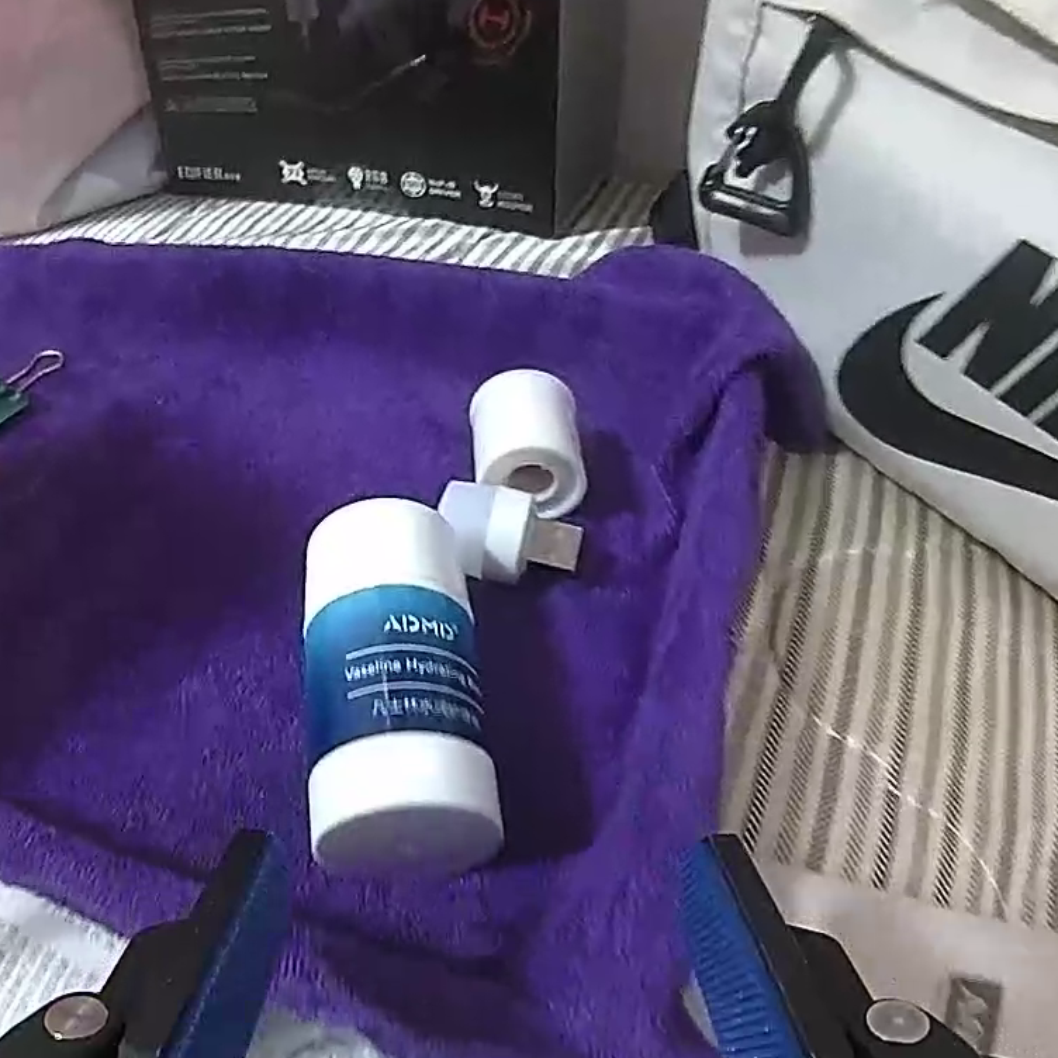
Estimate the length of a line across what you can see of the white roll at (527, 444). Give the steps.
Actual size ≈ 2.7 cm
Endpoints: (474, 448), (579, 441)
Apparent size = sqrt((579 - 474)^2 + (448 - 441)^2) = 105 px
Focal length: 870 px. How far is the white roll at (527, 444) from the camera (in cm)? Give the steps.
Distance = focal length * actual size / apparent size = 870 * 2.7 / 105 = 22.4 cm
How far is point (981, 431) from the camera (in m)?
0.199
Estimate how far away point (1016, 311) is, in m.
0.176
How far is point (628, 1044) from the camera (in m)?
0.117
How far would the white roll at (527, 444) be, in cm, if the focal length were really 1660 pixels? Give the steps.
Distance = focal length * actual size / apparent size = 1660 * 2.7 / 105 = 42.7 cm
